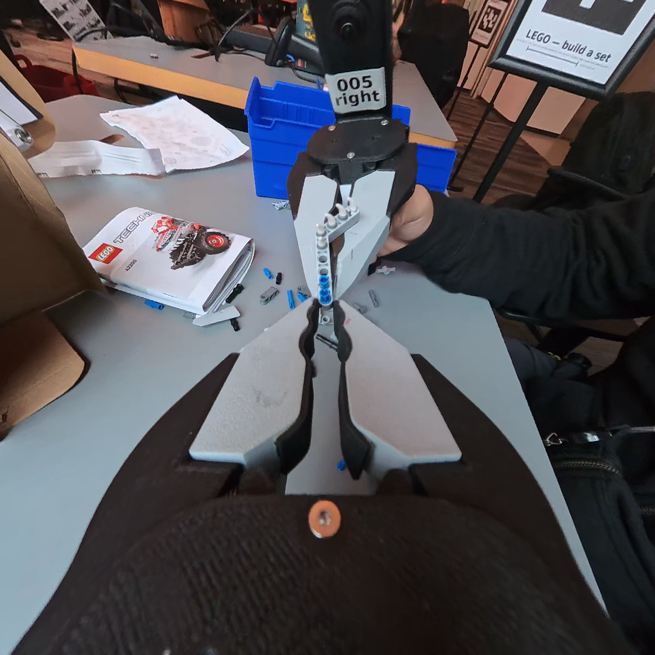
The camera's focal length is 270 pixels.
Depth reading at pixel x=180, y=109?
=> 20.4 inches
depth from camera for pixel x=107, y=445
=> 6.8 inches
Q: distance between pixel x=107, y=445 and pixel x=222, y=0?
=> 194.7 inches
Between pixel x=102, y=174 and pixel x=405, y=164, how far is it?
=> 16.4 inches
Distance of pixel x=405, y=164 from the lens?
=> 7.2 inches
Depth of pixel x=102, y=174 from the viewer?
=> 14.7 inches
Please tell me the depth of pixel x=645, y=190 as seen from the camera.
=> 31.4 inches
